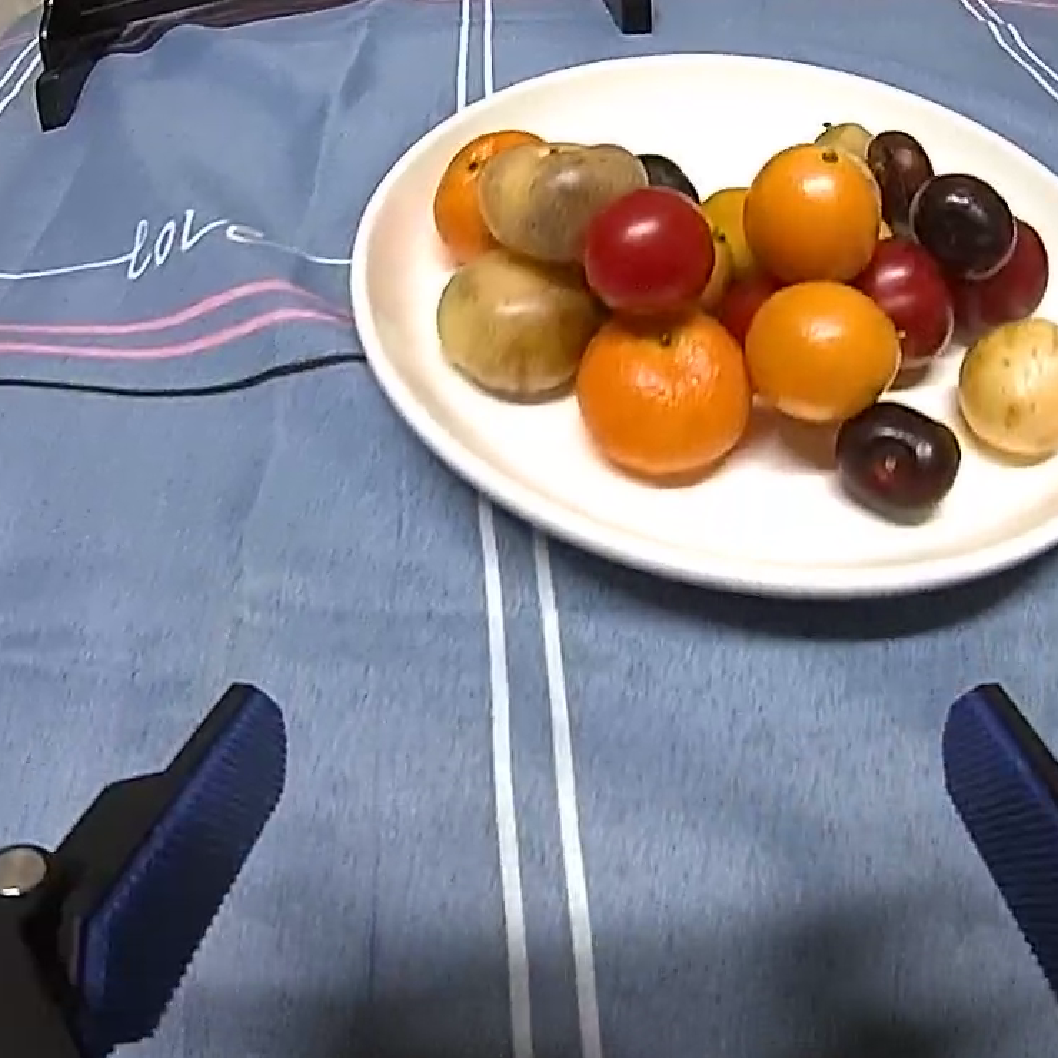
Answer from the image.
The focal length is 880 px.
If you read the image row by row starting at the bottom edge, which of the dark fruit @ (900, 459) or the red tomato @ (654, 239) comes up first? The dark fruit
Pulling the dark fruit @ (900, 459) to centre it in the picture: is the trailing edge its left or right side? Right
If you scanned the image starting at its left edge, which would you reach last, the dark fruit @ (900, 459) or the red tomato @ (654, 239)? The dark fruit
